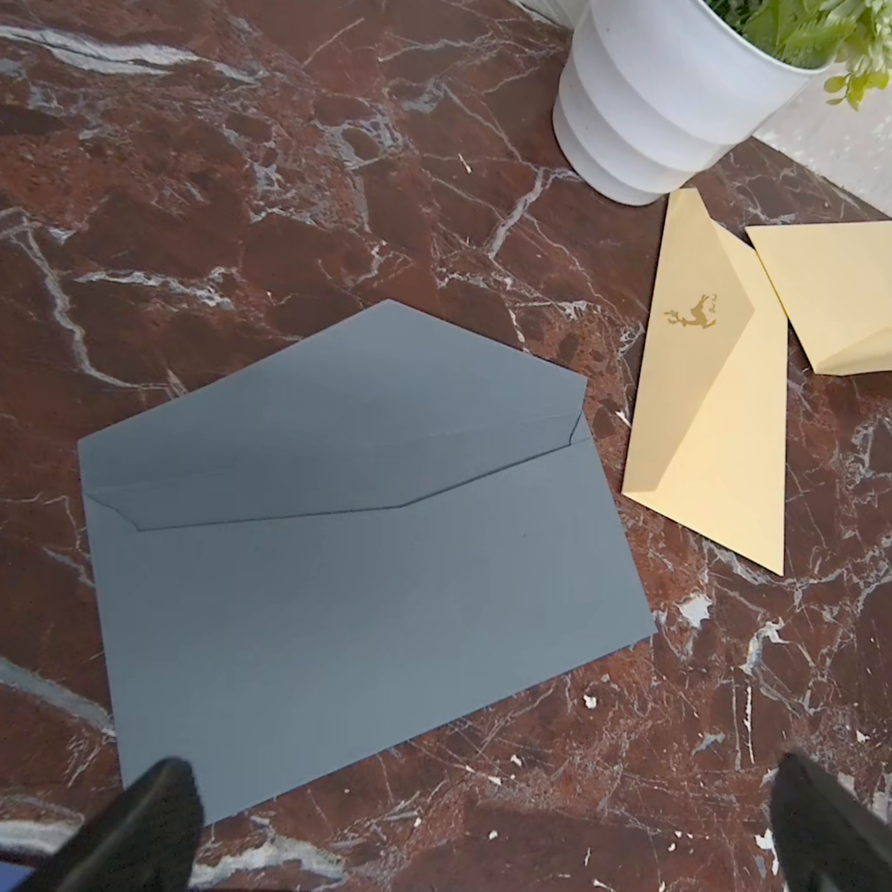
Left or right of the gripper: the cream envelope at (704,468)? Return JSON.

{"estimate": "right"}

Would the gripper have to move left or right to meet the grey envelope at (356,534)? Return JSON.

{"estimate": "left"}

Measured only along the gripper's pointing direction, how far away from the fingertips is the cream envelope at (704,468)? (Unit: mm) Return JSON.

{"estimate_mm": 232}

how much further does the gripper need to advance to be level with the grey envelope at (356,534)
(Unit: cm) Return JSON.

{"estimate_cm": 13.7}

